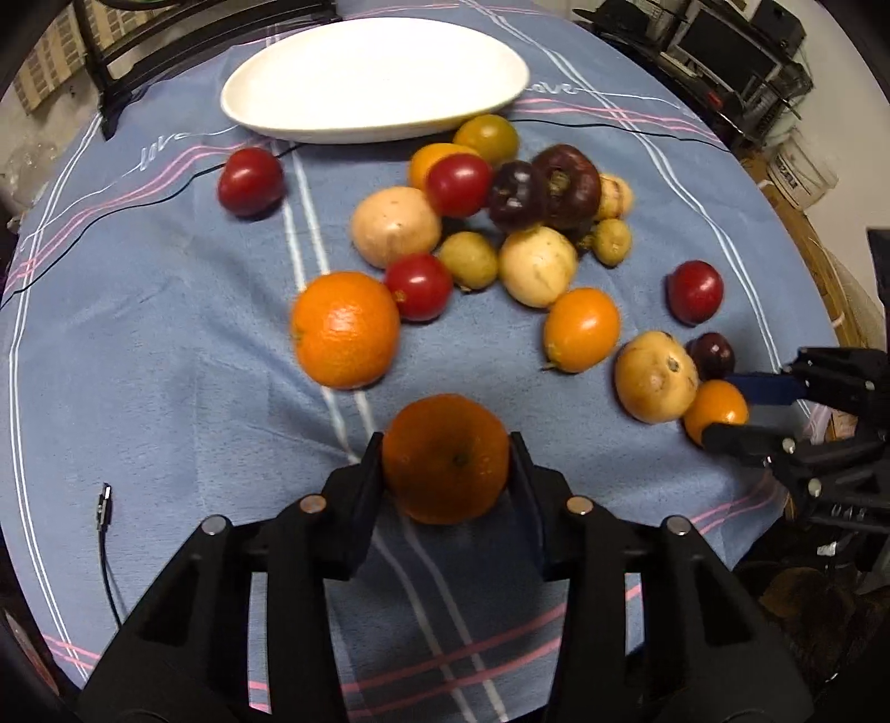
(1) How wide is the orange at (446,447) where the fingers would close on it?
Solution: roughly 39 millimeters
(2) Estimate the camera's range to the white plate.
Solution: roughly 220 millimeters
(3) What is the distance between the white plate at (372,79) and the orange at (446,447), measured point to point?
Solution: roughly 298 millimeters
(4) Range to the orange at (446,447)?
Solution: roughly 97 millimeters
